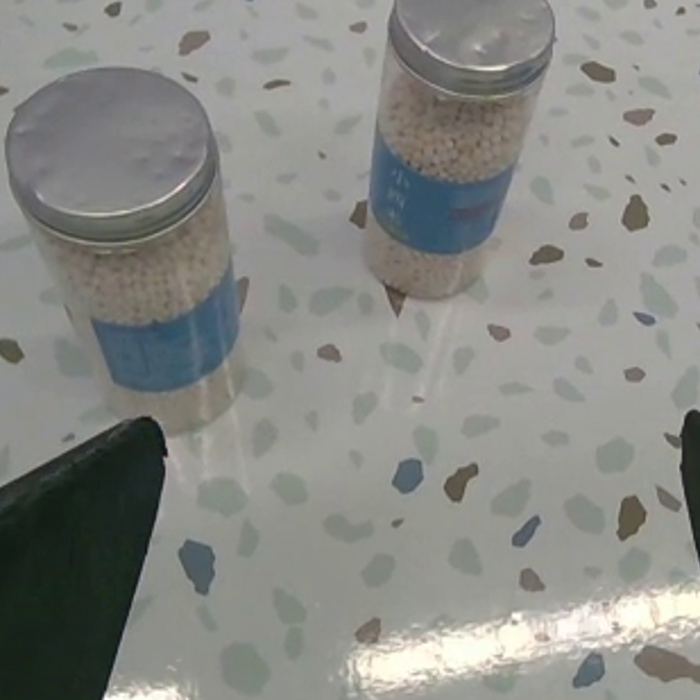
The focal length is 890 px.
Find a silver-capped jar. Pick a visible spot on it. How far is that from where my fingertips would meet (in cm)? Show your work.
Where the fingertips would meet: at (423, 430), depth ≈ 14.8 cm
Silver-capped jar: at (112, 161), depth ≈ 24.9 cm
Forward = object depth − fingertip depth = 24.9 − 14.8 = 10.1 cm
Right of the fingertips ≈ -9.4 cm
Down from the fingertips ≈ -5.9 cm
Straight-line distance = √(forward² + right² + down²) = √(10.1² + (-9.4)² + (-5.9)²) = 15.0 cm
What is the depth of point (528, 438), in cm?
38.6
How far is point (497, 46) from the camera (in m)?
0.298
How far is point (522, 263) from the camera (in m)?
0.435
